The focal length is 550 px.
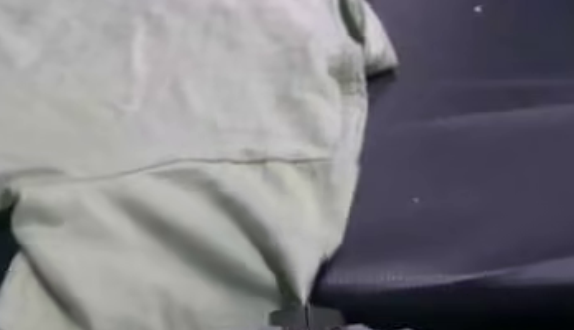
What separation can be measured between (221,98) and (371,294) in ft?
0.545

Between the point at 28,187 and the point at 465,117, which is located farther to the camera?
the point at 465,117

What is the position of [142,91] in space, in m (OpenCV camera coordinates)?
(-0.098, -0.050, 0.370)

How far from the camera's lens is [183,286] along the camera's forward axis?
0.261m

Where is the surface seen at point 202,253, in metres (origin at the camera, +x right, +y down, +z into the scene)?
(-0.042, 0.044, 0.267)

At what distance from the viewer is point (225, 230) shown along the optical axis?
0.274 meters

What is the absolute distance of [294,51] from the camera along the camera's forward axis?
1.270 ft

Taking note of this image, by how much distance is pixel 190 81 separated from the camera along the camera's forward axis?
376 mm

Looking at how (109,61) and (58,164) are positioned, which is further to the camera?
(109,61)

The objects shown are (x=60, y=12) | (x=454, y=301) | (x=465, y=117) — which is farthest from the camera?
(x=60, y=12)

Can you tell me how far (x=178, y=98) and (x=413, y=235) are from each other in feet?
0.580

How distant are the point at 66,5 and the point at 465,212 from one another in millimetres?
356

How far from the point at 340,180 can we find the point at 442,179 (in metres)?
0.063

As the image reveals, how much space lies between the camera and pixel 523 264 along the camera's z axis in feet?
0.909

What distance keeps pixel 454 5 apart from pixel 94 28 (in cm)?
29.8

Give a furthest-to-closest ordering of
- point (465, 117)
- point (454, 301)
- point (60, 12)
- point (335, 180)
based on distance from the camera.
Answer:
point (60, 12) → point (465, 117) → point (335, 180) → point (454, 301)

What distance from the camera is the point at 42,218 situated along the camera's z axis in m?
0.274

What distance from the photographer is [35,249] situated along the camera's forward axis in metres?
0.262

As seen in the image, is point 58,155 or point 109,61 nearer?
point 58,155

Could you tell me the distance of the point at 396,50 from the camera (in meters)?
0.422

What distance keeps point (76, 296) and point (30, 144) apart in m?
0.124

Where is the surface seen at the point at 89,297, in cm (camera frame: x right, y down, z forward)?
(-9.3, 6.3, 25.2)

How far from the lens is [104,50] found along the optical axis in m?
0.402
